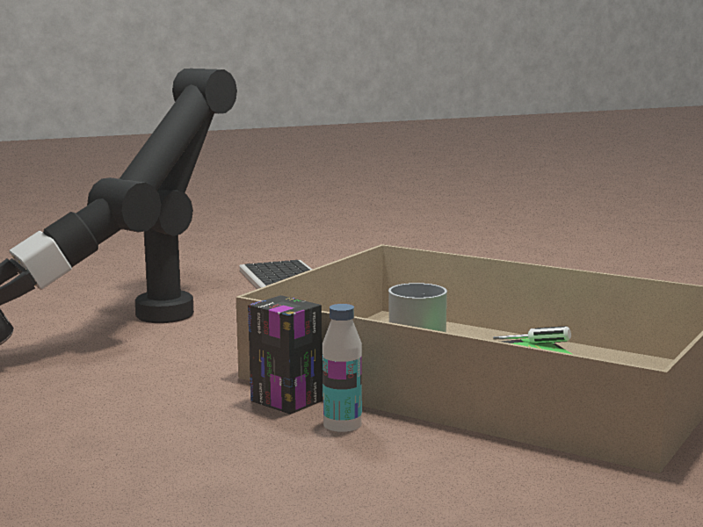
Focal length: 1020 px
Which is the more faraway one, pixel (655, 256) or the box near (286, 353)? pixel (655, 256)
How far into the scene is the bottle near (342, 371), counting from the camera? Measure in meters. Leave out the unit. 1.25
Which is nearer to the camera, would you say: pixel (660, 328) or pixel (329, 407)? pixel (329, 407)
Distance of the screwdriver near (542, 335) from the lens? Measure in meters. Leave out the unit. 1.49
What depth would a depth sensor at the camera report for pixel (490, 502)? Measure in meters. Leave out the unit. 1.08
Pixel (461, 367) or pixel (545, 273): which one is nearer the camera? pixel (461, 367)
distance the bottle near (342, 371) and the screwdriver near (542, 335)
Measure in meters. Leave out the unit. 0.38
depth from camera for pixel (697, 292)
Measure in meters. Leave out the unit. 1.48
